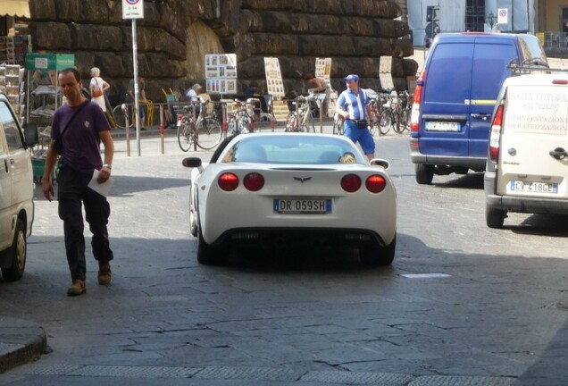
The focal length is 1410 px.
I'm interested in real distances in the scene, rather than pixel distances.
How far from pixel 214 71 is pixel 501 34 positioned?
17.3 metres

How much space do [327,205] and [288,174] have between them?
15.2 inches

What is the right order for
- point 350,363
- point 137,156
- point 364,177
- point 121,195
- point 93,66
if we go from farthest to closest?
point 93,66 → point 137,156 → point 121,195 → point 364,177 → point 350,363

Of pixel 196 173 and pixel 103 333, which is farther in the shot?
pixel 196 173

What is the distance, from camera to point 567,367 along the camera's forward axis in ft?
23.8

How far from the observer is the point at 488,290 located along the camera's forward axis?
10.3 meters

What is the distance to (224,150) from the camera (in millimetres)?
12258

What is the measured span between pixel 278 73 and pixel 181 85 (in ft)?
10.5

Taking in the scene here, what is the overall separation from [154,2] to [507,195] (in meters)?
26.1

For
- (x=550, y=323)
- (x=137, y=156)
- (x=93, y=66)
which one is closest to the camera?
(x=550, y=323)

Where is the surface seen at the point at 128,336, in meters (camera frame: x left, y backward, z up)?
(0.92, -8.37, -0.85)

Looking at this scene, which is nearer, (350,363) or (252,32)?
(350,363)

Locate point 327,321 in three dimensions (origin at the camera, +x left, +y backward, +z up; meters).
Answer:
(-0.27, -8.88, -0.80)

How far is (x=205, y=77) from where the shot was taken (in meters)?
37.7

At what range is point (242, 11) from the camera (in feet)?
144

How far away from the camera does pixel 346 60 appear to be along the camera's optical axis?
162ft

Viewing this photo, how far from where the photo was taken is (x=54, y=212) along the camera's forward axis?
52.5ft

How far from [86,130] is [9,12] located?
40.3ft

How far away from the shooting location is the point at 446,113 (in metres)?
19.5

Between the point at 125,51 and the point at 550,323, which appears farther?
the point at 125,51

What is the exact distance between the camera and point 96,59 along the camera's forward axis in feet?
120

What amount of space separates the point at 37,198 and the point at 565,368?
37.4 ft

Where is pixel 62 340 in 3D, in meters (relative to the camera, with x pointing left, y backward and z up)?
(1.30, -8.30, -0.87)
